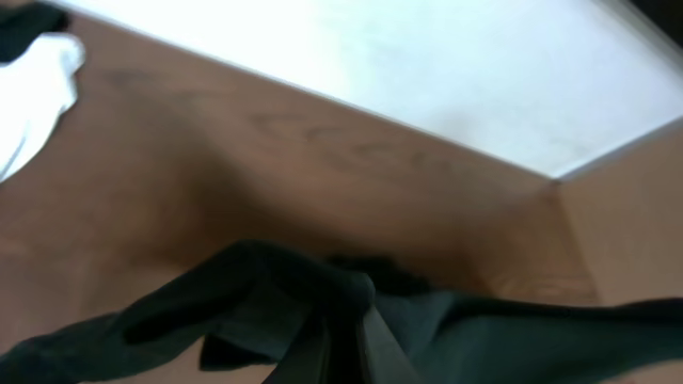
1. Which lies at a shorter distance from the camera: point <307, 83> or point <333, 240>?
point <333, 240>
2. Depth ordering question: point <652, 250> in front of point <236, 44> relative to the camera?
no
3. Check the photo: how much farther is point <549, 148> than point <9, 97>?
20.4 in
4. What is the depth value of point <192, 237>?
16.8 in
